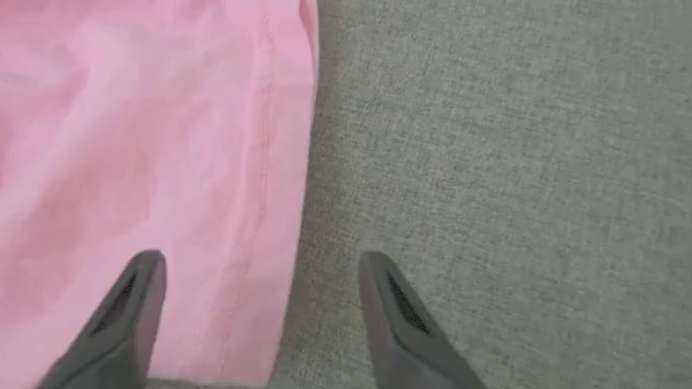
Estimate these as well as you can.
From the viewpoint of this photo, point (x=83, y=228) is 15 centimeters away.
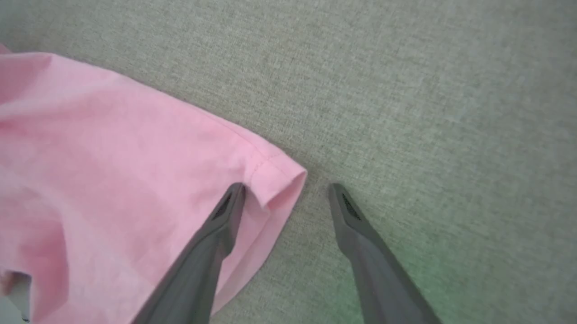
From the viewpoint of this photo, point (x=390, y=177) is 9 centimeters away.
